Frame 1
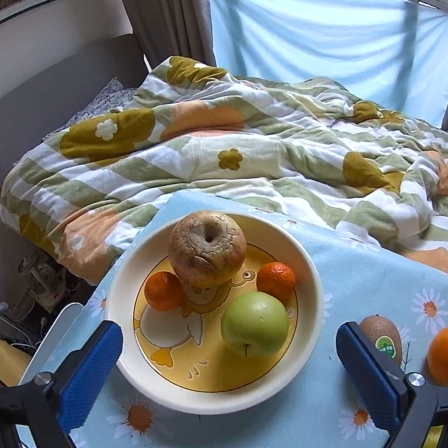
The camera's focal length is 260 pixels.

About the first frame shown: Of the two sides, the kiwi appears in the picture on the right.
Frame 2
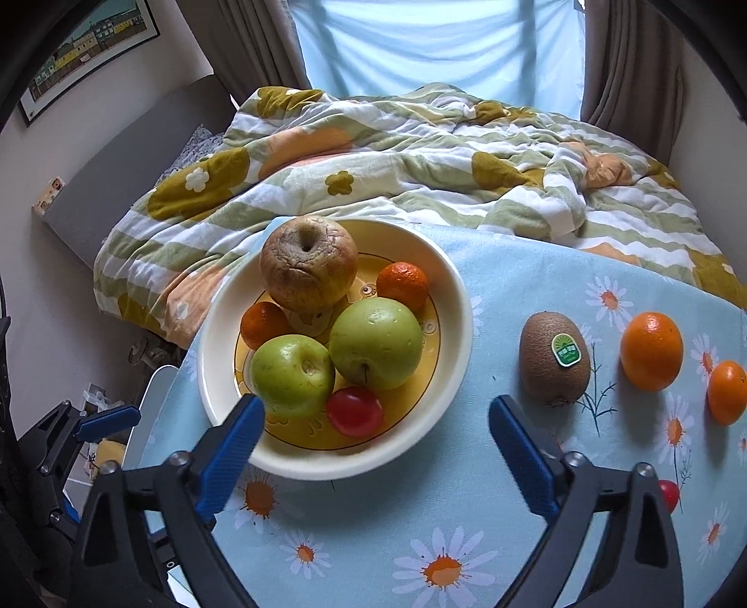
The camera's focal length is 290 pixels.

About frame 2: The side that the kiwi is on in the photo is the right.
